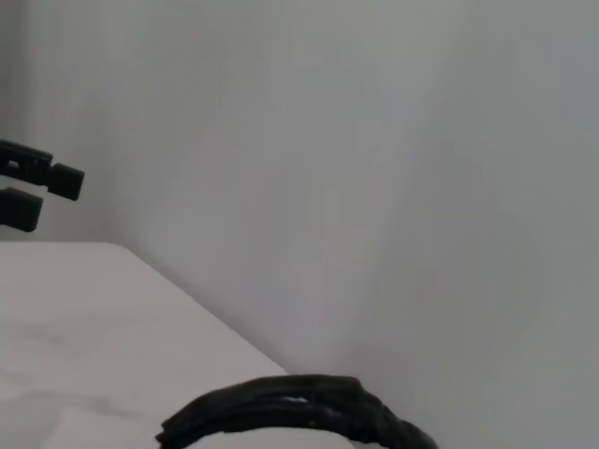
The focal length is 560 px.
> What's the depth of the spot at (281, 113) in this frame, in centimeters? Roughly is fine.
About 59 centimeters
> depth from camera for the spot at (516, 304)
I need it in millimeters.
About 416 millimeters
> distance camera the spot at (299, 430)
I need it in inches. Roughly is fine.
About 18 inches
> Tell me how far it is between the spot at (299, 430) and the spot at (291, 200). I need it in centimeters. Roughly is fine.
About 22 centimeters
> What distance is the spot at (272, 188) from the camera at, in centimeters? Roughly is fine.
About 60 centimeters
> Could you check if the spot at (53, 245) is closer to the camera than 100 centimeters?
Yes
